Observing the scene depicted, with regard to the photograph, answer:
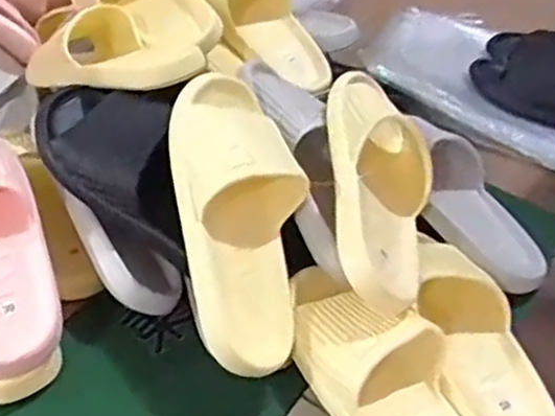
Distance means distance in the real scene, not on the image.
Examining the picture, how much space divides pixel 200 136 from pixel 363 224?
0.15 m

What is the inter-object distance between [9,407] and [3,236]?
13.5cm

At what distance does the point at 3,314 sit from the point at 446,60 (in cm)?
74.2

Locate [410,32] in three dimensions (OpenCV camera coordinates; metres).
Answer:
(0.194, -0.260, 1.069)

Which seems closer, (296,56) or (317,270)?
(317,270)

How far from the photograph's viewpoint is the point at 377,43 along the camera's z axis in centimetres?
102.5

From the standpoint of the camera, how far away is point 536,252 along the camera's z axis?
0.75m

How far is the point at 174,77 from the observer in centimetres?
64.5

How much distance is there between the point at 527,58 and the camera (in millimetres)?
1038

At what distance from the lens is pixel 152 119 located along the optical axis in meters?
0.63

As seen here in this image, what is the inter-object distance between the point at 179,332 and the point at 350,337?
150mm

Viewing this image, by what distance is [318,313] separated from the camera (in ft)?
1.99

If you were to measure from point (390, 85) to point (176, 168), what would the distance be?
0.45 m

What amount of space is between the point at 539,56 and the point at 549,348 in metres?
0.47

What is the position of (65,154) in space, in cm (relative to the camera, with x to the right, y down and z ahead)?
(-18.8, -4.8, 61.3)

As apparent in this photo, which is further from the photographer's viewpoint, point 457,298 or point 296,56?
point 296,56

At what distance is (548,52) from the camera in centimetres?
103.2

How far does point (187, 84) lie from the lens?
2.063 ft

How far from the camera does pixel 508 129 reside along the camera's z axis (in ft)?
3.15

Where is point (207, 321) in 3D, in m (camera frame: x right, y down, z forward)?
(-0.055, 0.087, 0.551)
